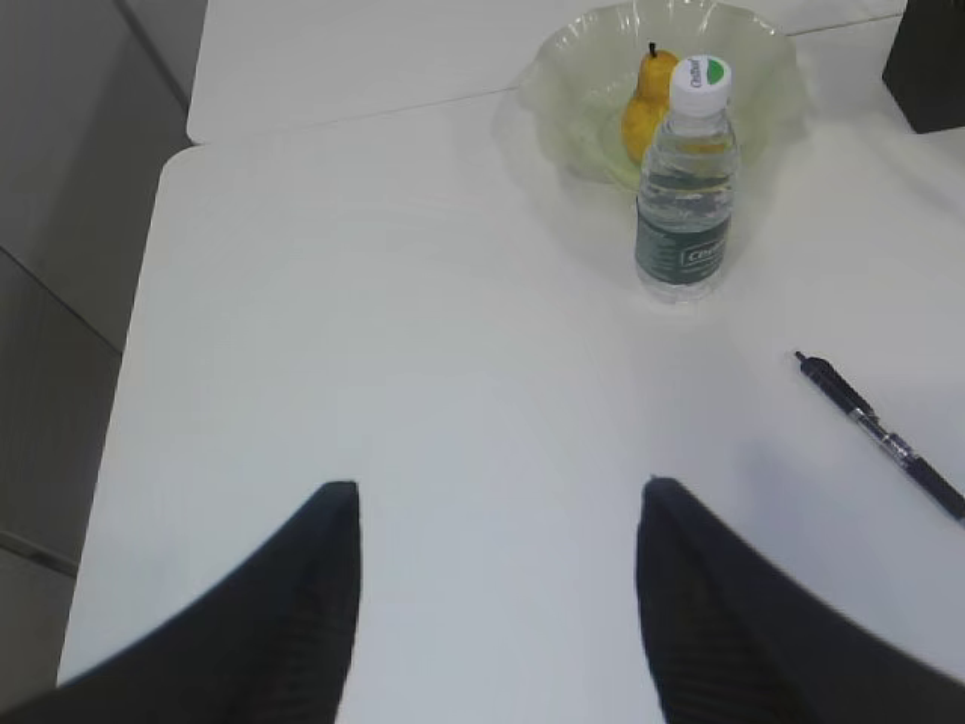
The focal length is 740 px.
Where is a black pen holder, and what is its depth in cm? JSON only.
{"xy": [923, 76], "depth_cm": 56.0}
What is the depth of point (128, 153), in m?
1.26
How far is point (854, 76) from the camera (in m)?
0.63
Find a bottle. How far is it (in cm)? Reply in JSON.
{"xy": [691, 162], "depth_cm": 42.7}
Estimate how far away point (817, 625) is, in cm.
7.7
